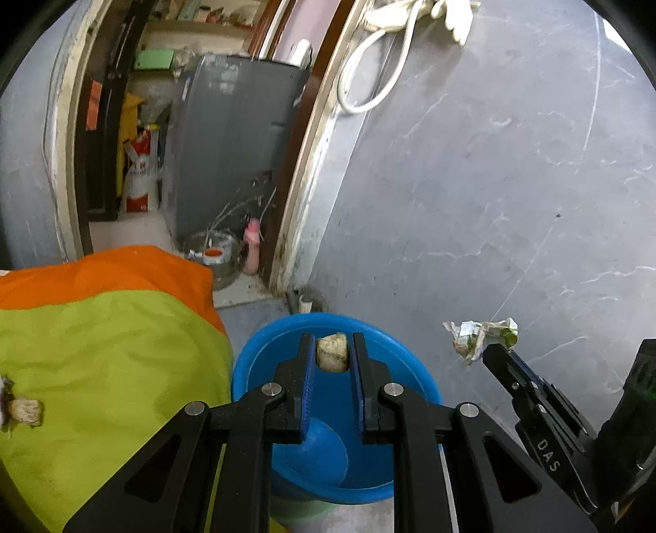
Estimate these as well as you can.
- What depth does the camera see the grey wall @ (492, 185) at?
1. 42.8cm
2. 22.6cm
3. 81.0cm
- 1. 42.8cm
- Need depth of the small beige crumpled wad @ (332, 351) from the camera.
1. 48.5cm
2. 11.2cm
3. 5.4cm
4. 23.3cm
- 2. 11.2cm
- Out of the grey cabinet @ (242, 144) and the blue plastic tub @ (254, 361), which one is the farther away?
1. the blue plastic tub
2. the grey cabinet
- 2. the grey cabinet
